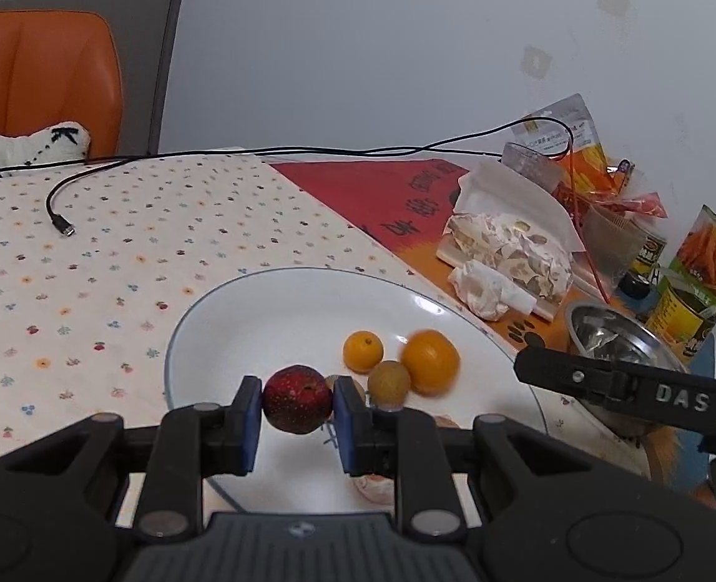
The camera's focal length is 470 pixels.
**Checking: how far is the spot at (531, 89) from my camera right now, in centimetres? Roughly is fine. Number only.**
76

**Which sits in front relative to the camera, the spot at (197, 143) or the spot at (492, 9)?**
spot at (492, 9)

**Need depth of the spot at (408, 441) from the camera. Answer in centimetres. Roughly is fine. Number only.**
9

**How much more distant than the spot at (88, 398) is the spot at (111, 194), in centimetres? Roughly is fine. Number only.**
19

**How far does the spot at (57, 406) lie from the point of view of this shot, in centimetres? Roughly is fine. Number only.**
19

